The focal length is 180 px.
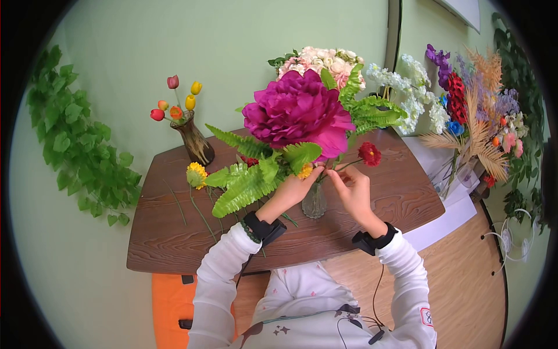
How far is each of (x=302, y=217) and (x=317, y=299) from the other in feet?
0.864

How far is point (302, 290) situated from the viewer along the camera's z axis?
1.662 feet

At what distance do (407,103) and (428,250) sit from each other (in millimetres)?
1086

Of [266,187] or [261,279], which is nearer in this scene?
[266,187]

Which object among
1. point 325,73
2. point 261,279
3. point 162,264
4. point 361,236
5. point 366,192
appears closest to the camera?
point 325,73

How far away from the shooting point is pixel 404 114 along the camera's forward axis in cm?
22.9

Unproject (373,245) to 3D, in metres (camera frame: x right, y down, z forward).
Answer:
(0.196, 0.134, 0.331)

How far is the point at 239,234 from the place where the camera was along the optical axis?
316 millimetres

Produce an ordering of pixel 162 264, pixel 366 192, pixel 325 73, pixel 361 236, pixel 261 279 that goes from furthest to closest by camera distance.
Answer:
pixel 261 279
pixel 162 264
pixel 361 236
pixel 366 192
pixel 325 73

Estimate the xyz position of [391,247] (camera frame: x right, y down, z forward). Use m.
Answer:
(0.217, 0.130, 0.292)

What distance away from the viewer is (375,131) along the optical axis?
2.401 feet

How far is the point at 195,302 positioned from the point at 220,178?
0.235 meters

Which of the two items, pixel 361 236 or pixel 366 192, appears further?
pixel 361 236

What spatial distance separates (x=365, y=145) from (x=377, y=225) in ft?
0.514

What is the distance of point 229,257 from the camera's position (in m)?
0.303

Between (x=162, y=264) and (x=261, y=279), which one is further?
(x=261, y=279)

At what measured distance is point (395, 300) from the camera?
0.252 meters

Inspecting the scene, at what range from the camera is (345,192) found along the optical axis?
31.3cm

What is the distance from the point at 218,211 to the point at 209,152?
483 mm

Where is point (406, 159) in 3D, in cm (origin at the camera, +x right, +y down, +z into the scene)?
(48.3, -9.2, 57.0)

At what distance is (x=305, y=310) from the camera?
0.420 meters

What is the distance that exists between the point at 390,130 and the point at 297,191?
2.085 ft

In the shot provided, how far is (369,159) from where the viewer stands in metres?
0.258
